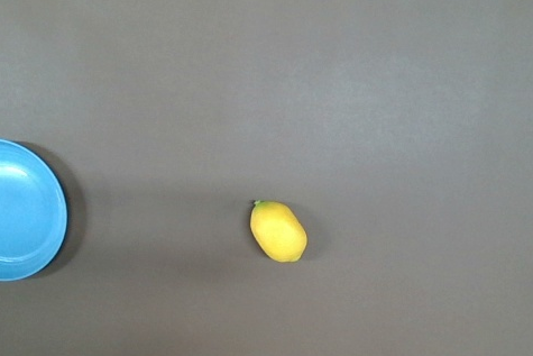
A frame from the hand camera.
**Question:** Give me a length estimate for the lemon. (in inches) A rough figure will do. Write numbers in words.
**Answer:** four inches

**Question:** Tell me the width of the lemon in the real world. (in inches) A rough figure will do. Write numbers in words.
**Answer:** two inches

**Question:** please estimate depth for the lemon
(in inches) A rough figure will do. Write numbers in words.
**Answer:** twenty-one inches

